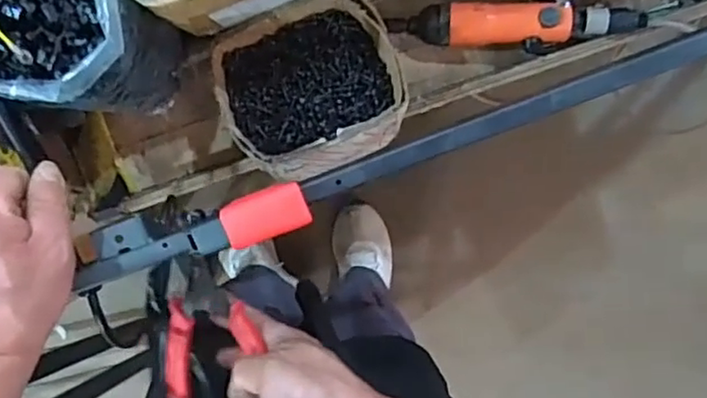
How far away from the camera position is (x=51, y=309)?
409 millimetres

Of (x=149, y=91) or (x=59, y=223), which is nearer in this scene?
(x=59, y=223)

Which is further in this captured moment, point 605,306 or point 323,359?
point 605,306

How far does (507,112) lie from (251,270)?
0.922 meters

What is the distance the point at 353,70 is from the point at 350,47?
2.2cm

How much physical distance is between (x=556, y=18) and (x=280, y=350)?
1.331ft

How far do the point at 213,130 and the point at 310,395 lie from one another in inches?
13.13

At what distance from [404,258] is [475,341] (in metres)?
0.221

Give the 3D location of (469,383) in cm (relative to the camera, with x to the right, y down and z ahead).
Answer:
(23.3, 37.6, 135.5)

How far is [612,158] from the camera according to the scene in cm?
134.3

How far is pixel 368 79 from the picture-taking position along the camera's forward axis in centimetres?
61.7

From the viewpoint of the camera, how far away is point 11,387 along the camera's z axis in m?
0.388

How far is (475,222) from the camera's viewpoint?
4.425 feet

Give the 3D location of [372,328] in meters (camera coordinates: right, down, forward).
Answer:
(0.031, 0.225, 1.144)

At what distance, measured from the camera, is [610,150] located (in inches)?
52.61

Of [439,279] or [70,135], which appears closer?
[70,135]

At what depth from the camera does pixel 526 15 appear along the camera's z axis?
633 millimetres

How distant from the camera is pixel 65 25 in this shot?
0.471 meters

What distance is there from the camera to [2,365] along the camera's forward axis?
14.95 inches

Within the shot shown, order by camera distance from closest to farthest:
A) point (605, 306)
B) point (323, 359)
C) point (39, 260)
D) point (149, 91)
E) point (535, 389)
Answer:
point (39, 260) → point (323, 359) → point (149, 91) → point (605, 306) → point (535, 389)

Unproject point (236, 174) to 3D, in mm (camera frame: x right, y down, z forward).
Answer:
(-118, -24, 649)

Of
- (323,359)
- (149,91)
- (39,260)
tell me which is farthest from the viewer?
(149,91)

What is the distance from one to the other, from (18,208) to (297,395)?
223 mm
